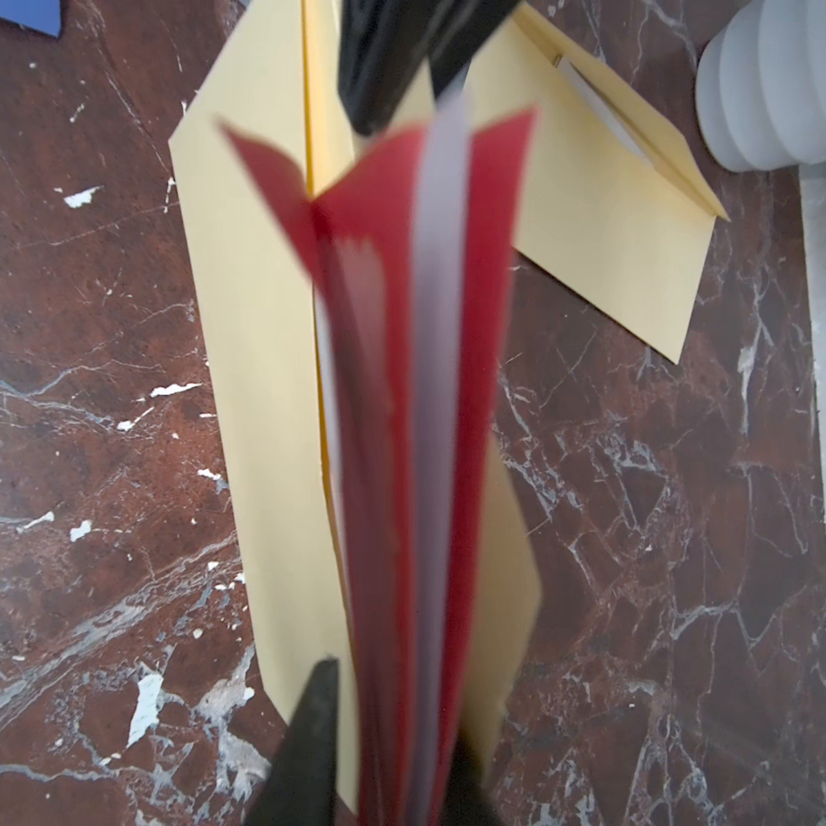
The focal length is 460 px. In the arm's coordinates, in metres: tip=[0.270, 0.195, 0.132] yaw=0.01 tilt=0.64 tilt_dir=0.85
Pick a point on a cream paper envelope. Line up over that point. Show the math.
Cream paper envelope: at (618, 216)
Spot straight below the gripper: (257, 548)
Offset right in the image: about 0.229 m
Offset up in the image: about 0.170 m
Image right, in the arm's axes = (cos(yaw), sin(yaw)) = (cos(0.01), sin(0.01)) = (1.000, 0.010)
Image up, in the arm's axes = (-sin(yaw), cos(yaw)) = (-0.010, 1.000)
Move = offset right * image right + offset up * image up = 0.229 * (1.000, 0.010) + 0.170 * (-0.010, 1.000) = (0.227, 0.172) m
New position = tip + move = (0.270, 0.195) + (0.227, 0.172) = (0.497, 0.367) m
Distance to move = sqrt(0.227^2 + 0.172^2) = 0.285 m
Lined up already (within 0.02 m)? 0.285 >= 0.02, so no
